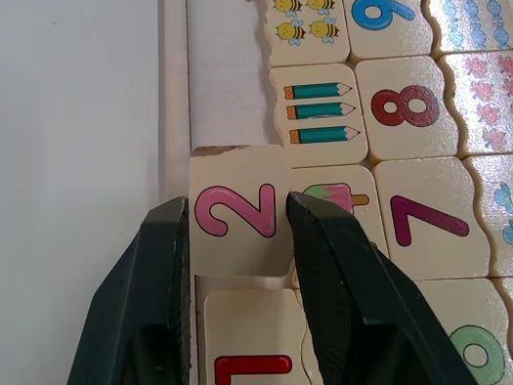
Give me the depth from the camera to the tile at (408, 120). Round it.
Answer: 12 centimeters
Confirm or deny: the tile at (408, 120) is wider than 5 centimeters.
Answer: no
